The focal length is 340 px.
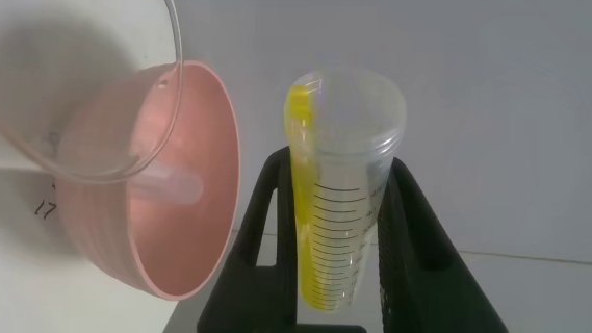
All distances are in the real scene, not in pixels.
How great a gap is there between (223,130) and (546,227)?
1.205ft

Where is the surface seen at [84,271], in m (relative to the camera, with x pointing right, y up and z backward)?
(-0.141, -0.070, -0.226)

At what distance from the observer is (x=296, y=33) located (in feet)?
0.97

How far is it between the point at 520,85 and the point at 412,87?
9.2cm

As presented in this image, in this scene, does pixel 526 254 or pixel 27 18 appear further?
pixel 526 254

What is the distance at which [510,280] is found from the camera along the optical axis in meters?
0.42

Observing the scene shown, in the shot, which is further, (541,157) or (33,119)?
(541,157)

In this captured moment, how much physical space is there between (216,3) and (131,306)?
26.2cm

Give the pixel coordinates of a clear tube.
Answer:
(168, 181)

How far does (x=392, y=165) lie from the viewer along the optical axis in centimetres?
11.0

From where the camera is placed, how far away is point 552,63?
27.6 cm

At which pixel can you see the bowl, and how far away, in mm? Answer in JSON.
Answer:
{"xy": [183, 225], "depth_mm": 264}

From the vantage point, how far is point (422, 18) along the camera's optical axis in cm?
27.3

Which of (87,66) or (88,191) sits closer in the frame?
(88,191)

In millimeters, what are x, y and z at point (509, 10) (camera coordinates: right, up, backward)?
(167, 122, -261)

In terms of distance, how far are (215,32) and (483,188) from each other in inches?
12.18

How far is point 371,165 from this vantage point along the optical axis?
10.2 centimetres

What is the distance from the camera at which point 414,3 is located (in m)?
0.27

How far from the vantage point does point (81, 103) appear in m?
0.21
